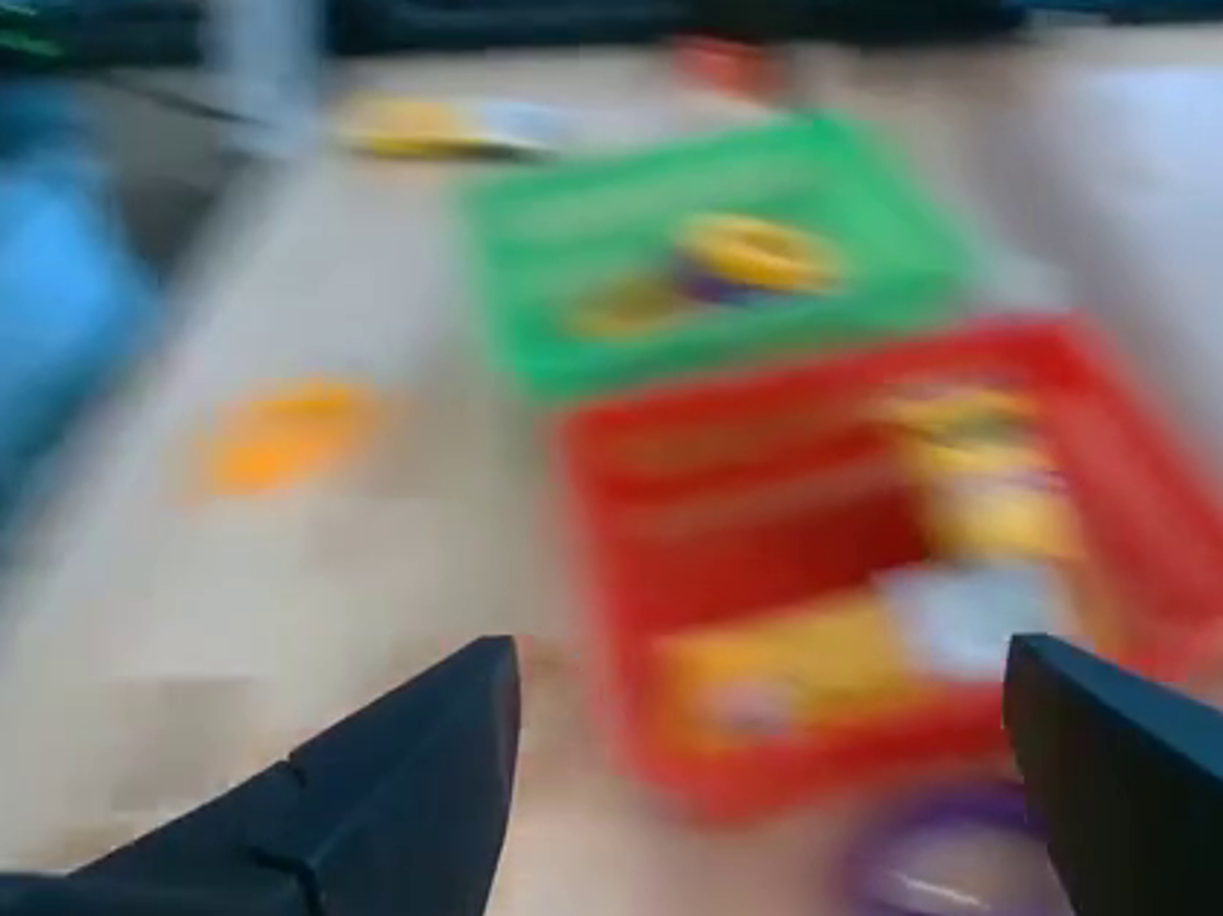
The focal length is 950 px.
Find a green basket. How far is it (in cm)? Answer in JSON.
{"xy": [577, 223], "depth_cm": 35.9}
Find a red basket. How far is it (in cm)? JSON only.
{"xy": [741, 490], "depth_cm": 28.4}
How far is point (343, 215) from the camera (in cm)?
44.8
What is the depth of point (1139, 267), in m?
0.378
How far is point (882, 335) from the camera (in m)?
0.302
